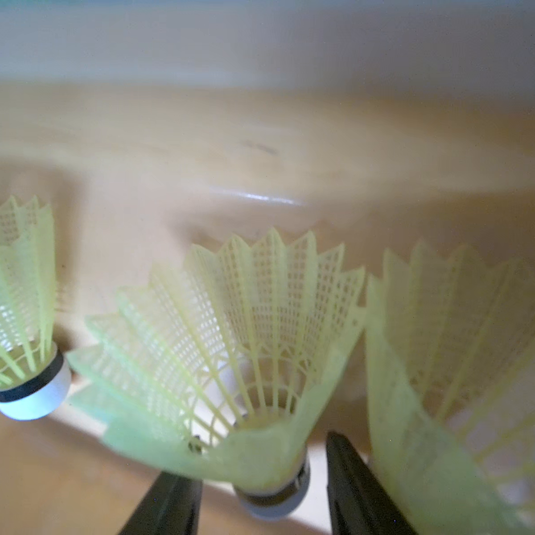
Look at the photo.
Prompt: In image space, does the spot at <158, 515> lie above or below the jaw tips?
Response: In the photo, the spot at <158, 515> is below the jaw tips.

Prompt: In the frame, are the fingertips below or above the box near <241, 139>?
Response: The fingertips appear below the box near <241, 139> in the frame.

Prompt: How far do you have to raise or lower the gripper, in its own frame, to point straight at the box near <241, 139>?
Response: It's 0.082 meters up in the gripper's frame.

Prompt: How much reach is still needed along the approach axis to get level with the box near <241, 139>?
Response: The box near <241, 139>: 0.027 meters.

